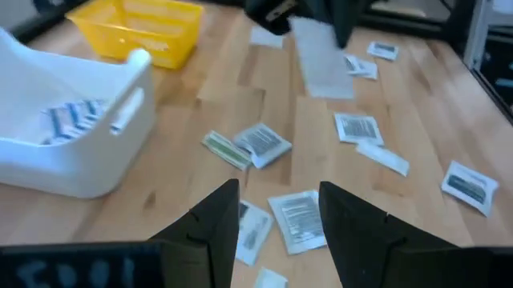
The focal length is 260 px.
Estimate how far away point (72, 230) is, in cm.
21.2
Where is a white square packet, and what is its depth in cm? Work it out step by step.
Position in the image: (255, 219)
Edge pixels: (252, 266), (256, 207)
Size in the image = √((256 - 252)² + (266 - 207)²) = 59 px
Actual size ≈ 5.1 cm
Distance from the camera = focal length × actual size / size in the image = 260 × 5.1 / 59 = 22.5 cm
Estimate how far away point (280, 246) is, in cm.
22.1
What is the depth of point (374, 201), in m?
0.26
